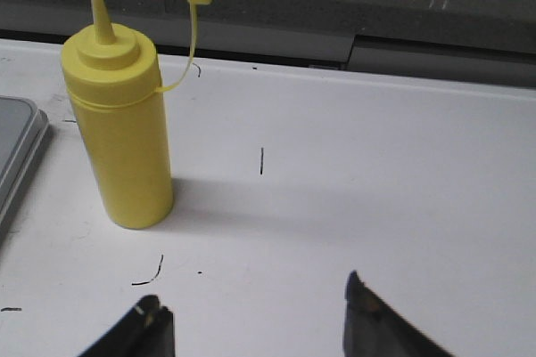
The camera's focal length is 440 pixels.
Input: In the wrist view, how should the gripper be shifted to sit in line with the yellow bottle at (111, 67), in m?
Output: 0.089 meters to the left / 0.054 meters up
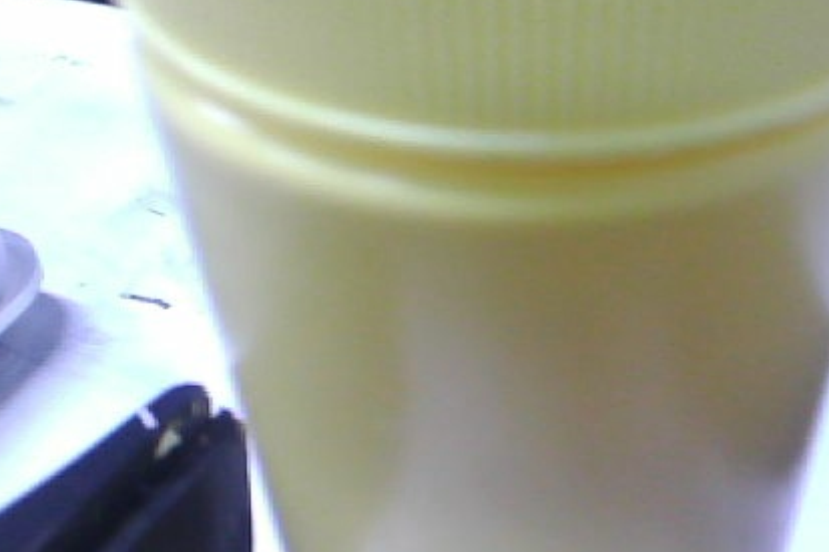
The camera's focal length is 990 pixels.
Input: In the wrist view, how should the gripper be shifted to sit in line with the cup, in m?
Output: 0.004 meters to the left / 0.050 meters up
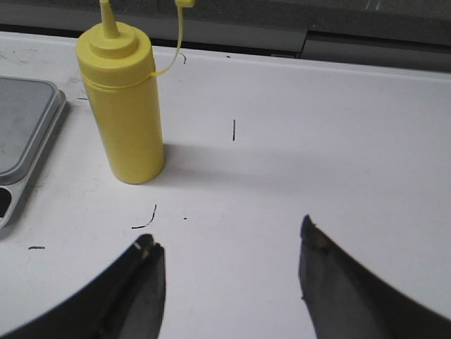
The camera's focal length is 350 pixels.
Input: In the wrist view, how should the gripper be shifted to sit in line with the bottle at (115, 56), in m?
Output: 0.089 meters to the left / 0.052 meters up
